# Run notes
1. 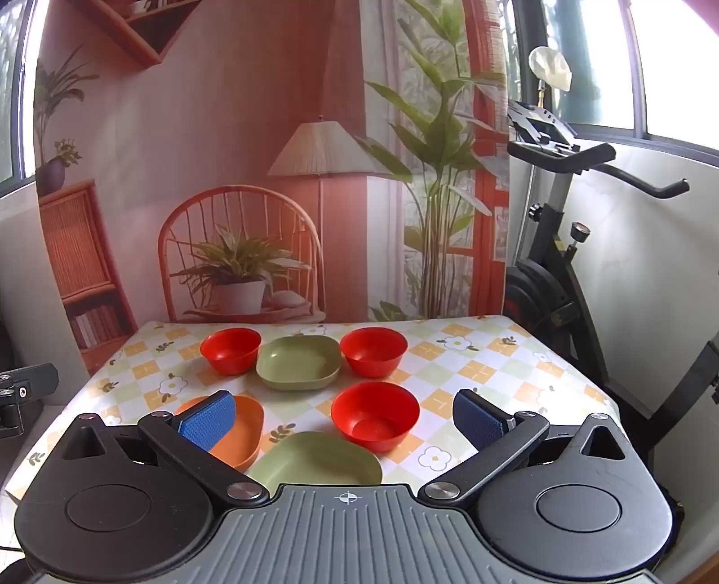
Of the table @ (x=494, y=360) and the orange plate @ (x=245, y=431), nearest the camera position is the orange plate.
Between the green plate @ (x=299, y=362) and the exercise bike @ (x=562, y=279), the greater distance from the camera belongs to the exercise bike.
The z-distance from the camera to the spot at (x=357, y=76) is 62.8 centimeters.
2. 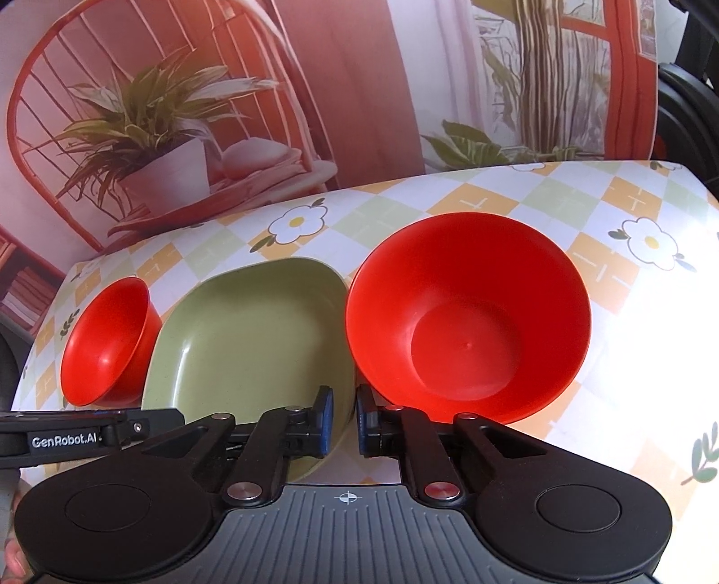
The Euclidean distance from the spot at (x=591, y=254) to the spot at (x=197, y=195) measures 46.1 centimeters.
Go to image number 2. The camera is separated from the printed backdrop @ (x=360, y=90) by 32.9 centimeters.
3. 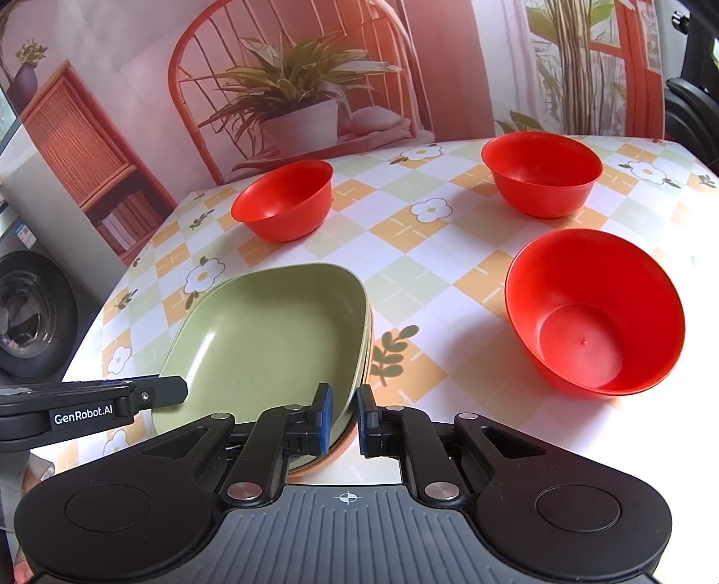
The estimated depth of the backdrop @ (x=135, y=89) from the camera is 41.5 centimeters.
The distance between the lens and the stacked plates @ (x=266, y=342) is 20.4 centimeters.
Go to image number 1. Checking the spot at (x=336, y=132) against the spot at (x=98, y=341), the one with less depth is the spot at (x=336, y=132).
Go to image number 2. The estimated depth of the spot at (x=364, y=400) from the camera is 11.8 centimeters.
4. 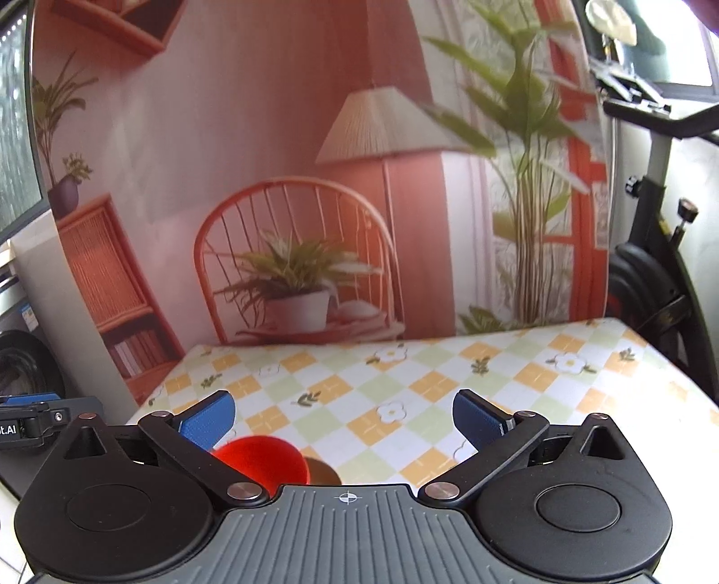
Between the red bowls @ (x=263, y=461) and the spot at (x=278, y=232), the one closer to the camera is the red bowls @ (x=263, y=461).
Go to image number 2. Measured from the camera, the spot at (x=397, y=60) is 29.5 centimeters away.
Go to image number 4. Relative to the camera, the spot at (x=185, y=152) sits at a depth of 54.3 centimeters.
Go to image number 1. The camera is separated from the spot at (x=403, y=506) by 5.4 centimeters.
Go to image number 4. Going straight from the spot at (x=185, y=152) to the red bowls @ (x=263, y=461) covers 55.7 centimeters.
